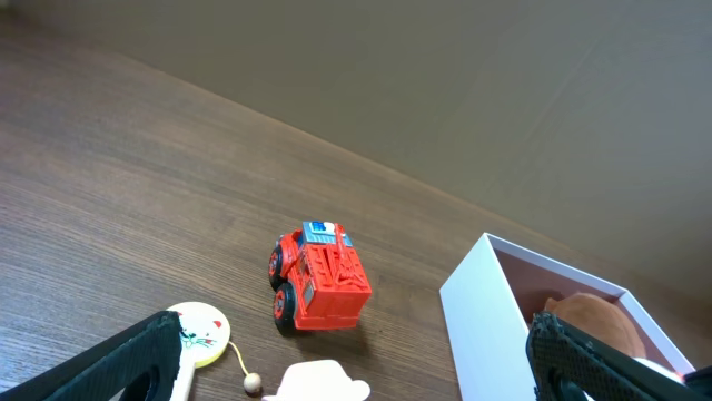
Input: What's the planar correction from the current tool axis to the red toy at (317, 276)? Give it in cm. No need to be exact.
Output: Left: 3 centimetres, down: 9 centimetres
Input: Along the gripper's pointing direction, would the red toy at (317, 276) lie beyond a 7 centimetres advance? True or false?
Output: True
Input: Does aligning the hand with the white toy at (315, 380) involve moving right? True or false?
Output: False
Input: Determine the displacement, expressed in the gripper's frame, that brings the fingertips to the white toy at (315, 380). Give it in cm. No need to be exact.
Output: Left: 3 centimetres, down: 12 centimetres, forward: 8 centimetres
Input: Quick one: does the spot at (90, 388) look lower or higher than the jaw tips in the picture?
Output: Lower
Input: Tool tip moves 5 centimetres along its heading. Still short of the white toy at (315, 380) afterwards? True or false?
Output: True
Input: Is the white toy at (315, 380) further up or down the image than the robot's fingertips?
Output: Down
